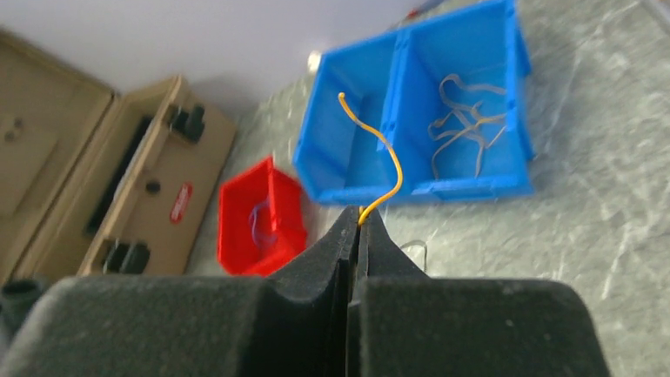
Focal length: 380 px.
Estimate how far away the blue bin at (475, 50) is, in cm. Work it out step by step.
Actual size ≈ 24.9 cm
Opposite edges: (408, 26), (415, 202)
Size in pixels = √((415 - 408)² + (202 - 26)²) = 176 px
Depth = focal length × actual size / size in pixels = 380 × 24.9 / 176 = 53.8 cm
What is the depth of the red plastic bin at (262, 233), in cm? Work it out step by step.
Actual size ≈ 14.1 cm
Opposite edges: (219, 214), (302, 217)
Size in pixels = √((302 - 219)² + (217 - 214)²) = 83 px
Depth = focal length × actual size / size in pixels = 380 × 14.1 / 83 = 64.6 cm
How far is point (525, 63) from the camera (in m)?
0.508
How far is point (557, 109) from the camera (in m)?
0.486
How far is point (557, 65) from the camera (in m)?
0.515
